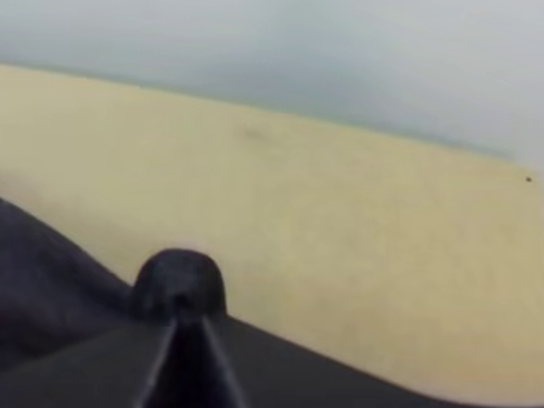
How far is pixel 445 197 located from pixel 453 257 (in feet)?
0.227

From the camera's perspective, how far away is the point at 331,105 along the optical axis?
0.634 meters

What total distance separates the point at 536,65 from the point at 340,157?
254 mm

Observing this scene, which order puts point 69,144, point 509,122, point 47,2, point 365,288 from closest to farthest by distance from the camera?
point 365,288 < point 69,144 < point 47,2 < point 509,122

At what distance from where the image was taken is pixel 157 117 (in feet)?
1.742

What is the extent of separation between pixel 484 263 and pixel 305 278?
0.166 meters

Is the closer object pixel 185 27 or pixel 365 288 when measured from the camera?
pixel 365 288

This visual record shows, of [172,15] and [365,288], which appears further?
[172,15]

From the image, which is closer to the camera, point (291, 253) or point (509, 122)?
point (291, 253)

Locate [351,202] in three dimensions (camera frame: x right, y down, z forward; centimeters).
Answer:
(7.0, -0.1, 50.0)

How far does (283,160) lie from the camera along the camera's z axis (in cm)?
51.9

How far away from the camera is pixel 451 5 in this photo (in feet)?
1.735

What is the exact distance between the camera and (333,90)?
0.619 meters

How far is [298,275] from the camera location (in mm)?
441

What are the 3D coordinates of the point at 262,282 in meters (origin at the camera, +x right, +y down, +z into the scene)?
(-0.007, 0.059, 0.432)

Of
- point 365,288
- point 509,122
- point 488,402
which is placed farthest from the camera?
point 509,122

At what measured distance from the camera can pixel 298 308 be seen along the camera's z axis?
0.422 metres

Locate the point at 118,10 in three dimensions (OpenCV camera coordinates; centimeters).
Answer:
(-15.7, -20.2, 56.0)

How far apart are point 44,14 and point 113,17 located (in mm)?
82

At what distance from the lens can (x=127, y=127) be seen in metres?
0.516

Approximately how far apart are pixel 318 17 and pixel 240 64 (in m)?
0.102

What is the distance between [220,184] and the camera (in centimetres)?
49.0

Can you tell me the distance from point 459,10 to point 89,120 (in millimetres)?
382
